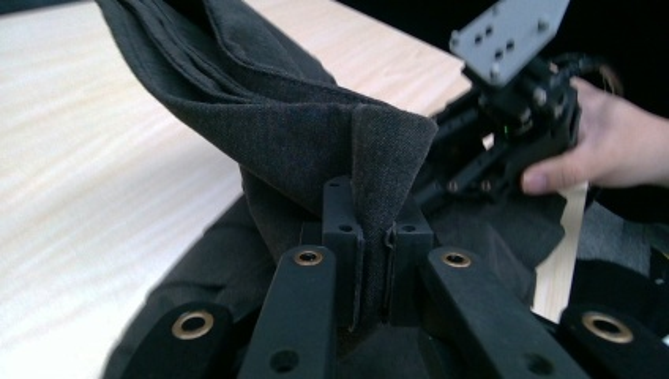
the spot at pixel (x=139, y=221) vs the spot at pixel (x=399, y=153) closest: the spot at pixel (x=399, y=153)
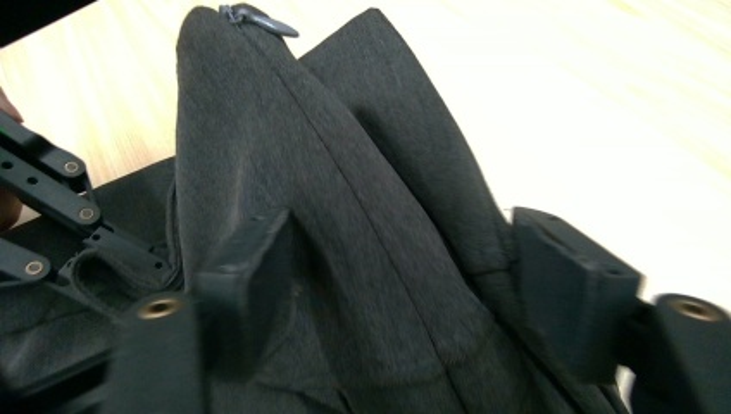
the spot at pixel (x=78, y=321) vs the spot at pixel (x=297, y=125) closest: the spot at pixel (x=297, y=125)
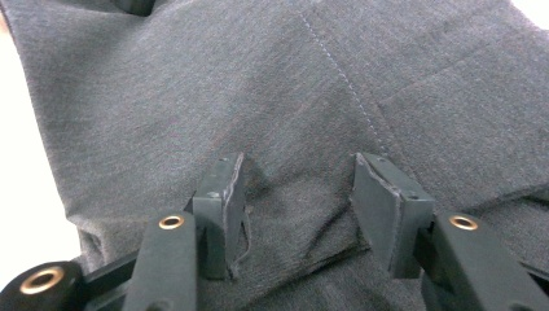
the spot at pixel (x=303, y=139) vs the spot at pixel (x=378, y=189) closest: the spot at pixel (x=378, y=189)
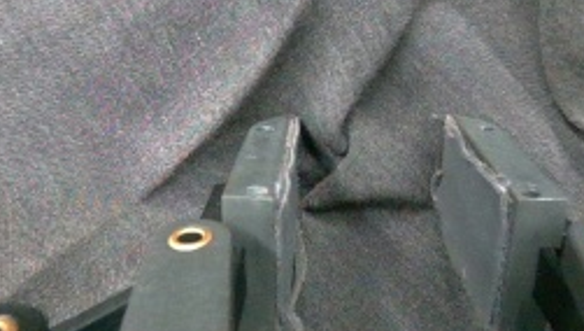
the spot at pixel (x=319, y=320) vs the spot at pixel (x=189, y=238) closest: the spot at pixel (x=189, y=238)
